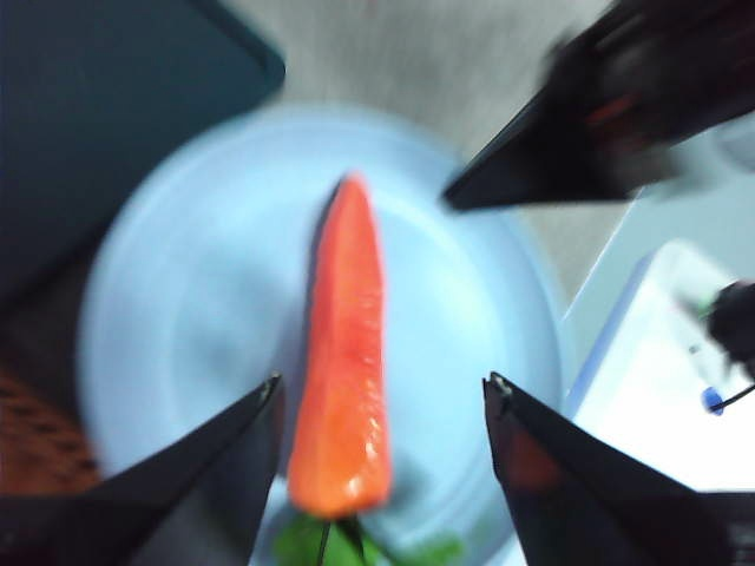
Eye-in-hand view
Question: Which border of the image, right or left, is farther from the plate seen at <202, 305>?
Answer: Right.

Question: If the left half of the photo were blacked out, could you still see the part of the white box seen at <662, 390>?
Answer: Yes.

